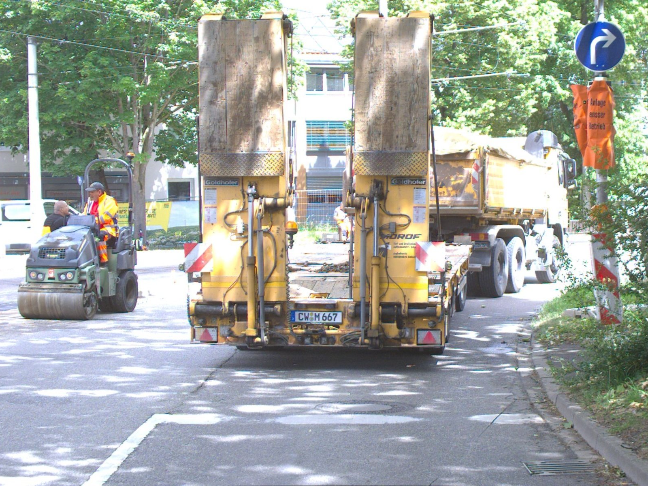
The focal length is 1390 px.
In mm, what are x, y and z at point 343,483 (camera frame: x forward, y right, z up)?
(8107, 112, -1397)

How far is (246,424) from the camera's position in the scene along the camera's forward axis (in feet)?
34.3

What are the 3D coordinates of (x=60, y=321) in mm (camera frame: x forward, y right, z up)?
(19452, -3684, -1093)

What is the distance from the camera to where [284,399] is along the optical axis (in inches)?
466

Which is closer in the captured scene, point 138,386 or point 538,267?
point 138,386

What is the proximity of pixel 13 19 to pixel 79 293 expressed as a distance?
91.3 ft

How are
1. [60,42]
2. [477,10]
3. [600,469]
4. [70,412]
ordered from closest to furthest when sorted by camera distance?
[600,469], [70,412], [60,42], [477,10]

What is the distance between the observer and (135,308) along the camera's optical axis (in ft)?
69.0

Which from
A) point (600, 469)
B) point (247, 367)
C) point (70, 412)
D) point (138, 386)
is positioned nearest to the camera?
point (600, 469)

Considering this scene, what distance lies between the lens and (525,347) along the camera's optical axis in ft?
54.0

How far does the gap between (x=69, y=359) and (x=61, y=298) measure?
15.7ft

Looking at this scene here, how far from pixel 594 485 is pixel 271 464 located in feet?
6.68

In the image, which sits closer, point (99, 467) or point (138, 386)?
point (99, 467)

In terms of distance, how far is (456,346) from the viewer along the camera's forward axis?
15.2m

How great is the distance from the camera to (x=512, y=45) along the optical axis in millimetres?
54660

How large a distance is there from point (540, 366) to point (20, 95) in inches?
1330

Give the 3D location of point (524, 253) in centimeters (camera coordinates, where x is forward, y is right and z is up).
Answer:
(2586, 374, -20)

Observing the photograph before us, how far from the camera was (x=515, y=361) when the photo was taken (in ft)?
49.1

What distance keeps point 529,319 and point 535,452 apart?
37.8 ft

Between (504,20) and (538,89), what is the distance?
3.80m

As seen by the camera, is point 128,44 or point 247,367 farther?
point 128,44

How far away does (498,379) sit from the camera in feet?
43.4

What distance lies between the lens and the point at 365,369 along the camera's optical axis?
14.1 metres
